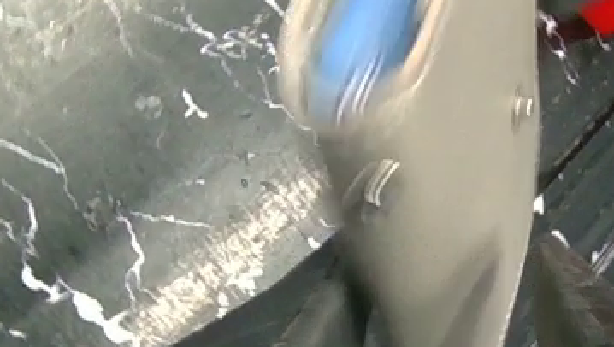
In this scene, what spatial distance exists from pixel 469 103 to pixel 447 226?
0.020 m

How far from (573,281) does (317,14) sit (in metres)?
0.054

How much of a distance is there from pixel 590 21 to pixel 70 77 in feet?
0.999

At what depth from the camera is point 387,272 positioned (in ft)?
0.388

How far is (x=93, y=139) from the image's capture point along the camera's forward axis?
352 millimetres

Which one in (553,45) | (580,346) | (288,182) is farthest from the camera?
(553,45)

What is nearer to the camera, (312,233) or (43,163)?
(43,163)

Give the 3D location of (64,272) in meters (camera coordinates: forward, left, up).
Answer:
(0.346, 0.102, -0.043)

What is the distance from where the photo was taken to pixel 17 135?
342mm

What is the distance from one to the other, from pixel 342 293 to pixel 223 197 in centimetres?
26.2

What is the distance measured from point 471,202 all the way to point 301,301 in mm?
38

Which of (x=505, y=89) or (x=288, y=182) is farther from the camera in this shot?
(x=288, y=182)

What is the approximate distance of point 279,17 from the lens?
1.257 feet

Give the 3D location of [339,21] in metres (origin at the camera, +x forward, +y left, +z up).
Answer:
(0.099, -0.005, 0.020)

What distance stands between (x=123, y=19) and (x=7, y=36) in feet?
0.155

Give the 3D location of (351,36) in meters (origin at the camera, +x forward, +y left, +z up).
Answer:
(0.098, -0.006, 0.018)

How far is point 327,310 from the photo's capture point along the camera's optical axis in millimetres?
102

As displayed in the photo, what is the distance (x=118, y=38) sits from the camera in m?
0.357

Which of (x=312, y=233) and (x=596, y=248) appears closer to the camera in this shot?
(x=312, y=233)

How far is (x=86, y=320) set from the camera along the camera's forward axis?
0.349 m

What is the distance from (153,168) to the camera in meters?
0.360

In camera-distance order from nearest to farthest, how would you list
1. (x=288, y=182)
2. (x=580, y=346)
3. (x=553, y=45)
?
(x=580, y=346) → (x=288, y=182) → (x=553, y=45)

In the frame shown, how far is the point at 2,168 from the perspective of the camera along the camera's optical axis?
0.339 metres
